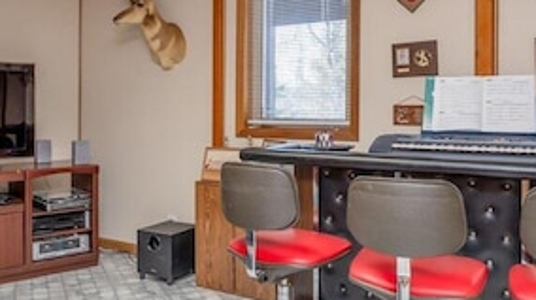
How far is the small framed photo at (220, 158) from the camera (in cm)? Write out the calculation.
Edges: (203, 158), (240, 158)
Real span ≈ 27.5 cm
Span in the image = 240 - 203 = 37 px
Focal length ≈ 530 px
Depth = focal length · real span / span in the image = 530 · 27.5 / 37 = 393.9 cm
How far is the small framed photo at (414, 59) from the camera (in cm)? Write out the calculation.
Edges: (391, 59), (438, 59)
Real span ≈ 29.0 cm
Span in the image = 438 - 391 = 47 px
Depth = focal length · real span / span in the image = 530 · 29.0 / 47 = 327.0 cm
